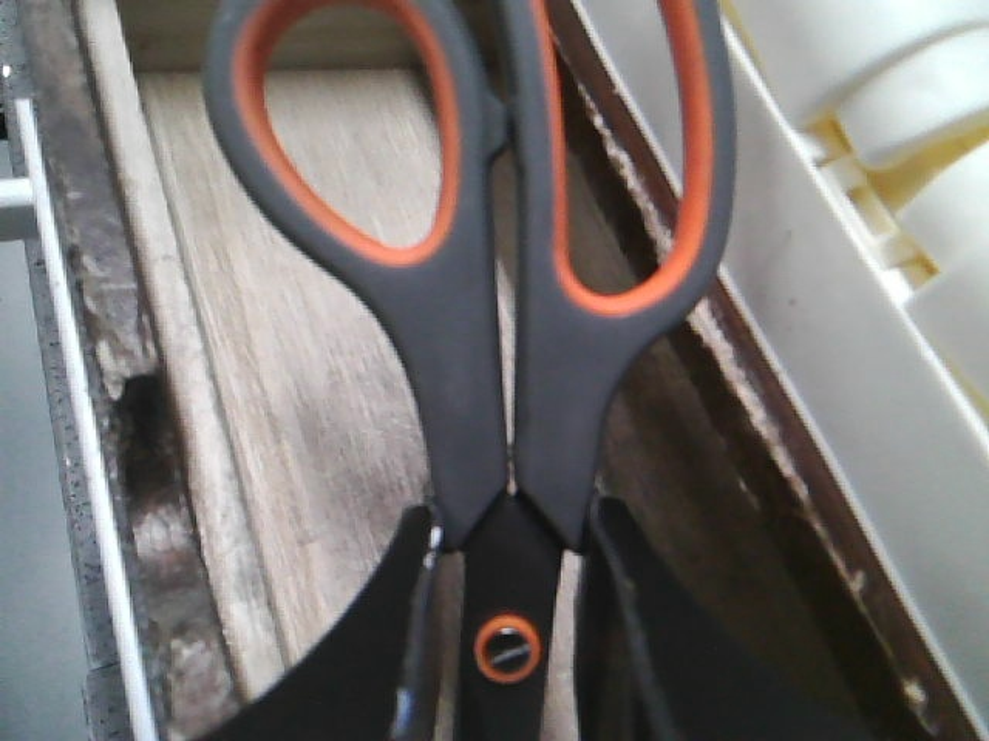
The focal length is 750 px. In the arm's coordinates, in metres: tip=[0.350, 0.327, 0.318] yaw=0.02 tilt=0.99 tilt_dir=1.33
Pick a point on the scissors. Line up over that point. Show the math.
Scissors: at (513, 505)
Where the gripper would land: (504, 559)
Gap right in the image ≈ -0.005 m
Gap up in the image ≈ 0.002 m
Image right, in the arm's axes = (cos(yaw), sin(yaw)) = (cos(0.02), sin(0.02)) = (1.000, 0.020)
Image up, in the arm's axes = (-sin(yaw), cos(yaw)) = (-0.020, 1.000)
Move = gap right * image right + gap up * image up = -0.005 * (1.000, 0.020) + 0.002 * (-0.020, 1.000) = (-0.005, 0.002) m
Target = tip + move = (0.350, 0.327) + (-0.005, 0.002) = (0.345, 0.329) m
Length of the move = sqrt((-0.005)^2 + 0.002^2) = 0.005 m
Lined up already (within 0.02 m)? 0.005 < 0.02, so yes
